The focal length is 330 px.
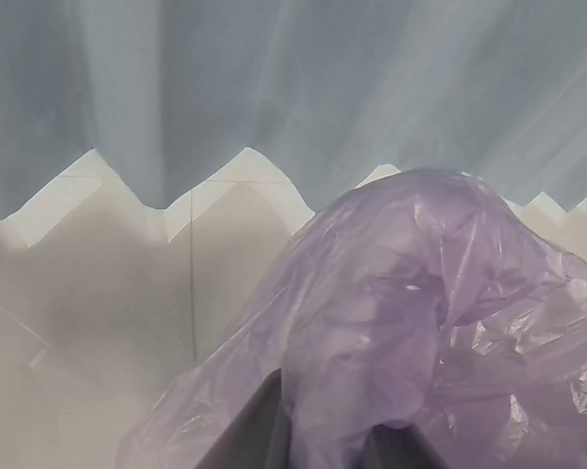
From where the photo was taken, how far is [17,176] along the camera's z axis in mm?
283

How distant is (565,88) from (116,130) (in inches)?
19.00

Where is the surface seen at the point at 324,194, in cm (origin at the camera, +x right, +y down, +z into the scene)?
(3.7, -4.6, 38.1)

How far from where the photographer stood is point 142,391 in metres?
0.293

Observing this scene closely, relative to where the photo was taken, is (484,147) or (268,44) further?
(484,147)

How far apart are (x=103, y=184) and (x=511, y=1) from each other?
53.8 cm

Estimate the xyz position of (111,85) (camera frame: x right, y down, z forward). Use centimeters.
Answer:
(-15.8, -12.3, 24.2)

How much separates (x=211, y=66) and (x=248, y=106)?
107 millimetres

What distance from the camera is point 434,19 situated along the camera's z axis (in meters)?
0.195

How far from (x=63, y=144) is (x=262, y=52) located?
24.4 cm

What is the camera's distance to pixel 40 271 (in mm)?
316

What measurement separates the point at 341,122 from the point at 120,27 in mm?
212

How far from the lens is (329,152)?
341mm

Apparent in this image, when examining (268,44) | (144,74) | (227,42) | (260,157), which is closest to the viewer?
(144,74)

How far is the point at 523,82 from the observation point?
0.986 ft

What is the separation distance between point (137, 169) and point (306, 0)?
0.231 metres

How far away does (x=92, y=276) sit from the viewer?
13.11 inches

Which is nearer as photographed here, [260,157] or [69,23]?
[69,23]

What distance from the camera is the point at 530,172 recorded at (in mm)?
481

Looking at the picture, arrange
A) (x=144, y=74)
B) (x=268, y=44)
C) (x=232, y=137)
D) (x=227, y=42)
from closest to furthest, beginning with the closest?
(x=144, y=74) < (x=227, y=42) < (x=268, y=44) < (x=232, y=137)

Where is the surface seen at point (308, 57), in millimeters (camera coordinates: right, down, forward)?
(13, -174, 294)

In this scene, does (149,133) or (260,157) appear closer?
(149,133)

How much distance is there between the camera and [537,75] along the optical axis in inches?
11.25
